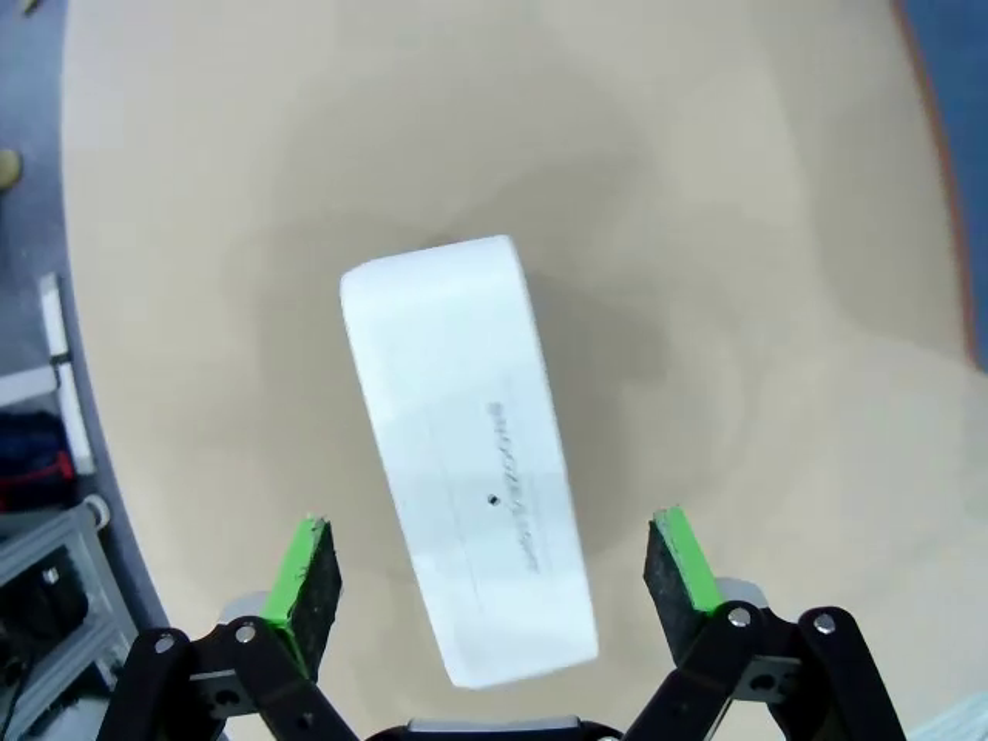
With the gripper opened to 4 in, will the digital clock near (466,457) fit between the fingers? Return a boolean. true
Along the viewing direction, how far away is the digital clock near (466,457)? 5.6 in
